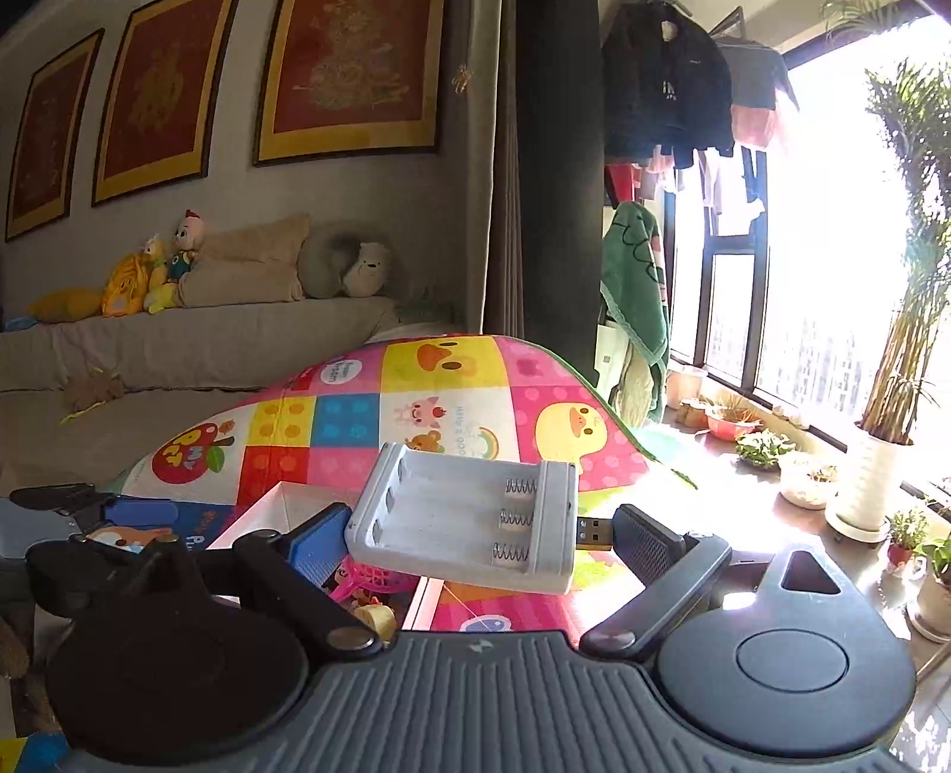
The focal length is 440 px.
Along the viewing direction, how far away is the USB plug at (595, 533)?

12.5 cm

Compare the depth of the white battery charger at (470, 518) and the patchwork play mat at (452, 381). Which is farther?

The patchwork play mat

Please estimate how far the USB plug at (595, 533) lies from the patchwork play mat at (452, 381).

58.2 cm

